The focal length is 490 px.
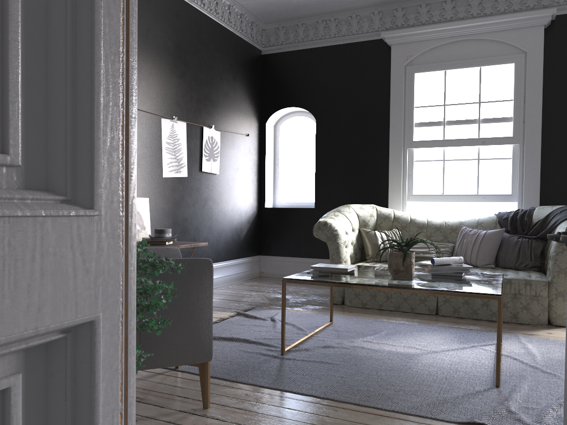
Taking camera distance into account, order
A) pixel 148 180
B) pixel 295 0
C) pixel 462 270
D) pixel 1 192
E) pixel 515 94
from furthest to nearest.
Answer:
pixel 295 0 > pixel 515 94 > pixel 148 180 > pixel 462 270 > pixel 1 192

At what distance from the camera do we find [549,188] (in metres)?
6.04

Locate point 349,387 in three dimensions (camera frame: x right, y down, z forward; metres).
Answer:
(0.39, 0.98, 2.92)

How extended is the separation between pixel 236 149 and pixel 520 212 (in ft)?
12.4

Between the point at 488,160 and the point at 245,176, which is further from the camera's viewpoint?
the point at 245,176

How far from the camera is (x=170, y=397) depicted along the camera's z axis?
2738mm

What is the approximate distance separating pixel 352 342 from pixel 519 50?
4.46 meters

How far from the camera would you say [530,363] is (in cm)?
338

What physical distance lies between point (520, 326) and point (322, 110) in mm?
4088

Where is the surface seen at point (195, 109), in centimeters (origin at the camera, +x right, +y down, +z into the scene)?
(-109, -140, 607)

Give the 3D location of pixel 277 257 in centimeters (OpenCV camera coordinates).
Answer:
(-9, 55, 759)

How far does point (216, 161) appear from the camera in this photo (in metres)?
6.51

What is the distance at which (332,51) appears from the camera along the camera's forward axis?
7.17 meters

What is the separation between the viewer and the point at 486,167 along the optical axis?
6.31 metres

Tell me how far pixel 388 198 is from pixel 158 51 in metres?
3.48

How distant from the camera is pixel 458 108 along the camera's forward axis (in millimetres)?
6381

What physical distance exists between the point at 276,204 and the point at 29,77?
7226 millimetres

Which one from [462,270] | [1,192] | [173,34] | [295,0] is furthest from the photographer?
[295,0]

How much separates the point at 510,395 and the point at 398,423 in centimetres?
80

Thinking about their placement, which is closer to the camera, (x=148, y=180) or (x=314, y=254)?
(x=148, y=180)

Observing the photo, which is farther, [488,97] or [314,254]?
[314,254]

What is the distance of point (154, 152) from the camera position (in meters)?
5.40

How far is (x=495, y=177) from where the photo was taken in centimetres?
626
